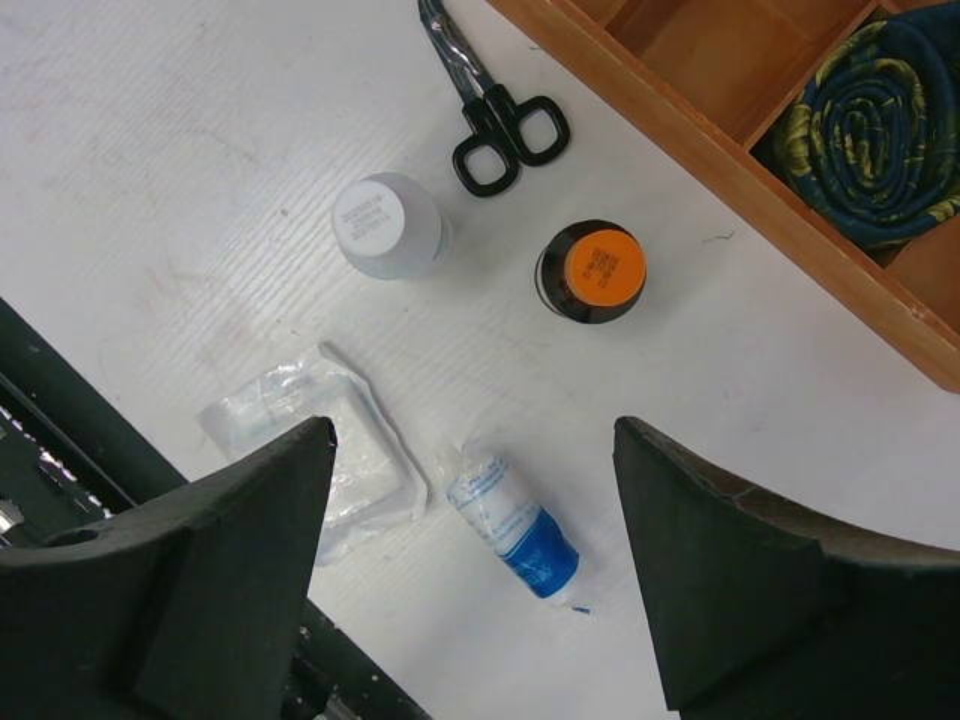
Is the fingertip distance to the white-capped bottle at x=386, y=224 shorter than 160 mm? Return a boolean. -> True
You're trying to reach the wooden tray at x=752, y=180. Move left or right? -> Right.
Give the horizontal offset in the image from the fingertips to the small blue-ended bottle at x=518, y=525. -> 22 mm to the right.
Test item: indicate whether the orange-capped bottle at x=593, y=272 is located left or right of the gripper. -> Right.
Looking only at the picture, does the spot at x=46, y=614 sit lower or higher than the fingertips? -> Lower.
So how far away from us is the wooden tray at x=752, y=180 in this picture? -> 263 mm.
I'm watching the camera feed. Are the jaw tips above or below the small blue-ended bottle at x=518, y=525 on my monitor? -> Above.
